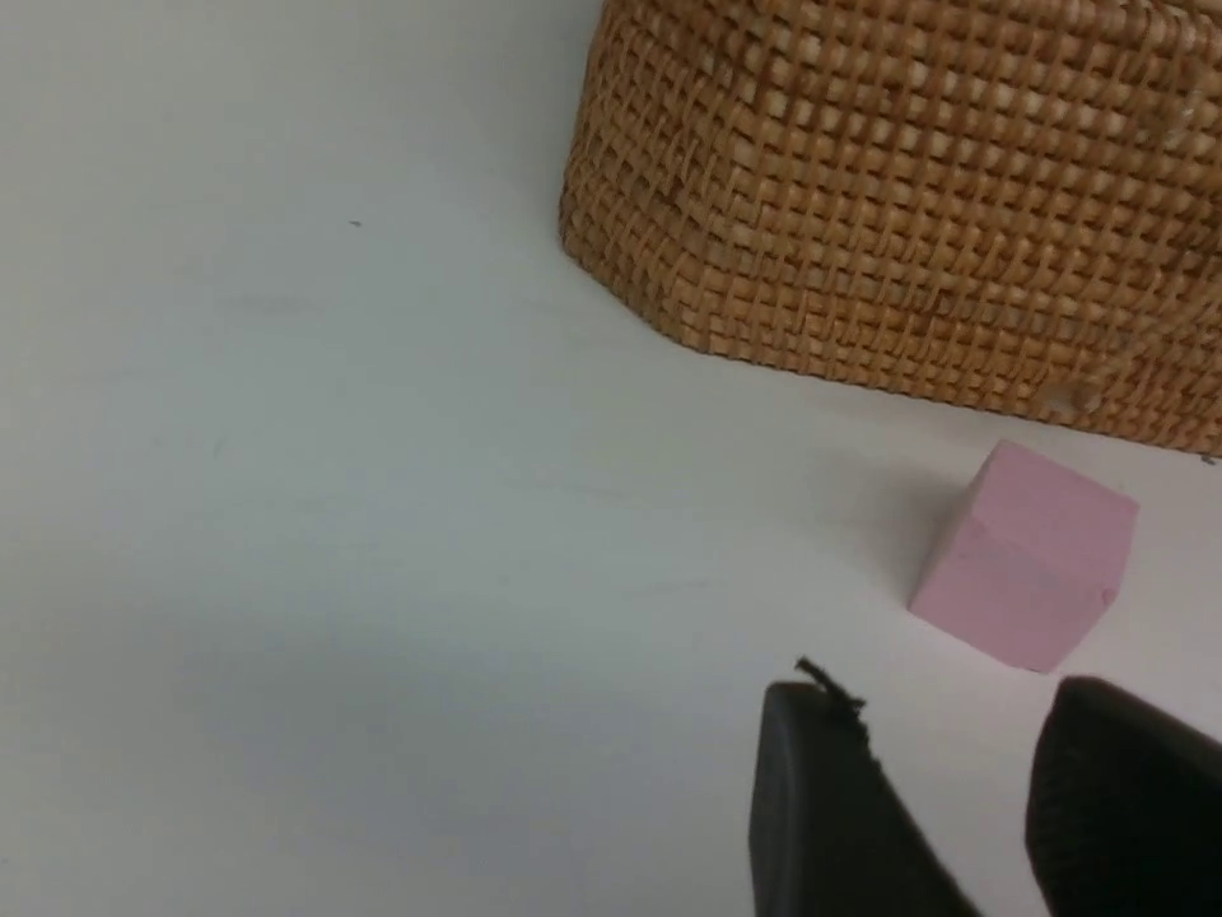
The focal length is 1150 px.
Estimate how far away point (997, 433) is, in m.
0.33
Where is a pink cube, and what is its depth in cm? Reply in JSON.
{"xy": [1024, 553], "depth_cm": 25.0}
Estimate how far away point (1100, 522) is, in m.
0.26
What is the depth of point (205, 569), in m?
0.25
